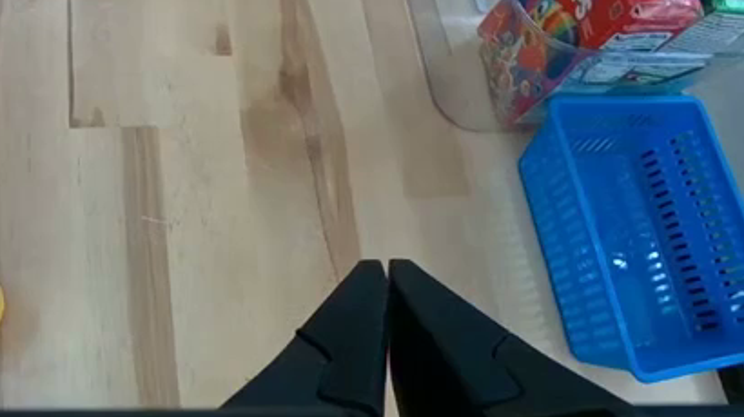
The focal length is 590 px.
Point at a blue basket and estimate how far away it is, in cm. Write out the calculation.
Pixel: (674, 312)
Endpoints: (547, 260), (742, 204)
Span in pixels = sqrt((742 - 547)^2 + (260 - 204)^2) = 203 px
Physical span: about 11.5 cm
Depth = focal length * physical span / span in pixels = 590 * 11.5 / 203 = 33.4 cm
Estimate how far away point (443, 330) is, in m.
0.08
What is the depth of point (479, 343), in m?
0.07
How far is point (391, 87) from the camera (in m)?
0.37
